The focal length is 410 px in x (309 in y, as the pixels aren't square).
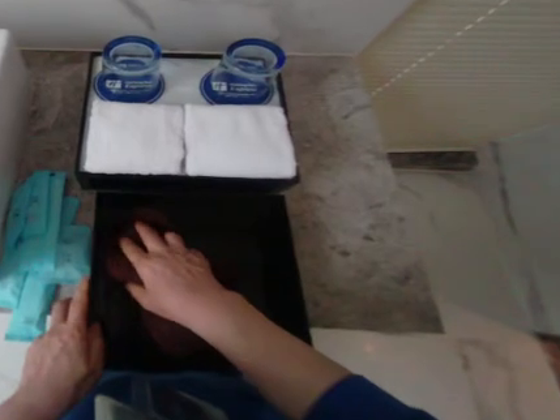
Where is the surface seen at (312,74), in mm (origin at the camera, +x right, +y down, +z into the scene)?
(57, -280, 677)

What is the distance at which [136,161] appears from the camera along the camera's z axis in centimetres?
43.3

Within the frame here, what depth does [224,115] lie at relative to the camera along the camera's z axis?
18.75 inches

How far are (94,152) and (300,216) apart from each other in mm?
309

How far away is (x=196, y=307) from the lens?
1.388 ft

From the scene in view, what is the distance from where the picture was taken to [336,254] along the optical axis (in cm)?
61.8

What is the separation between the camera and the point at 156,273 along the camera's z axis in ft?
1.457

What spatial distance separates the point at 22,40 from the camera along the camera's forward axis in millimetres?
485

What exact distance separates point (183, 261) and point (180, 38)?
435 mm

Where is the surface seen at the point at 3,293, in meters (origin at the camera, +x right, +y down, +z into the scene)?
(-0.315, 0.143, 0.459)

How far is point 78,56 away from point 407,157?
135.4 cm

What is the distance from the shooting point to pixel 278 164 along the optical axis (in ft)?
1.606

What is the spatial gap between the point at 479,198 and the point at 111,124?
1638 mm

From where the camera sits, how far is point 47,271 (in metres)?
0.466

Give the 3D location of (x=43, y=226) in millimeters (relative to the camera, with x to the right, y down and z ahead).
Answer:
(-274, 38, 466)

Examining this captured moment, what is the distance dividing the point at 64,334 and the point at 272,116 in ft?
1.226

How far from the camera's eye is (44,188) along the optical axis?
19.08 inches
